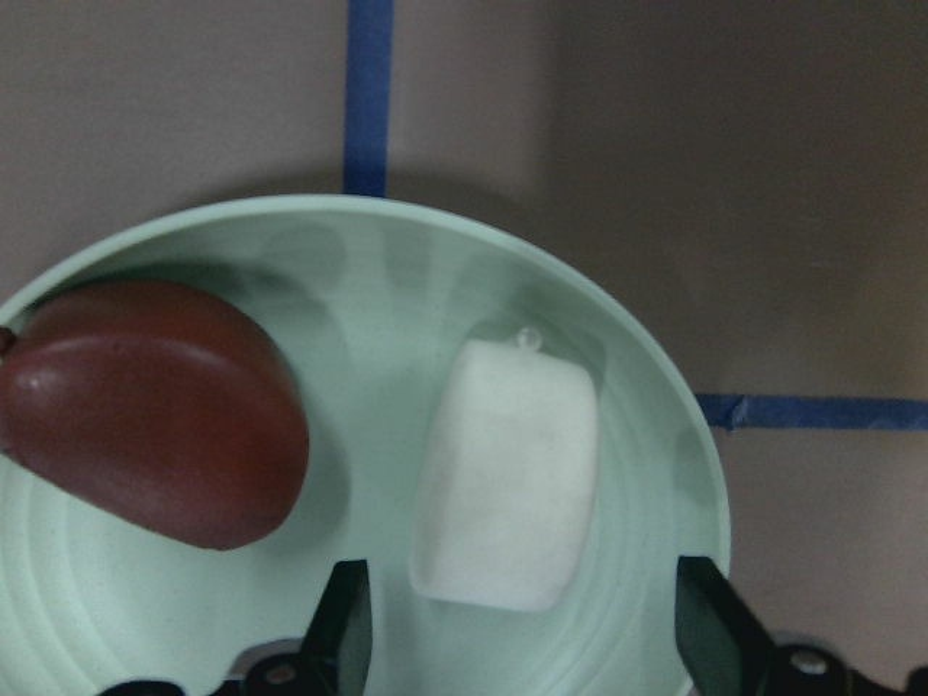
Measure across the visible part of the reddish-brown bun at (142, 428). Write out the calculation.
Physical span ≈ 4.7 cm
Edges: (106, 511), (204, 291)
Apparent span = √((204 − 106)² + (511 − 291)²) = 241 px
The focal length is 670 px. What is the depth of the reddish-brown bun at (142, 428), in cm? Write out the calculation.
Distance = focal length × physical span ÷ apparent span = 670 × 4.7 ÷ 241 = 13.1 cm
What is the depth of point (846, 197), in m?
0.175
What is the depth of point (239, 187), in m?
0.157
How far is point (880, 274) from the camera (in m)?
0.183
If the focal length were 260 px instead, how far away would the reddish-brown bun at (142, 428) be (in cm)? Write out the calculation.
Distance = focal length × physical span ÷ apparent span = 260 × 4.7 ÷ 241 = 5.1 cm
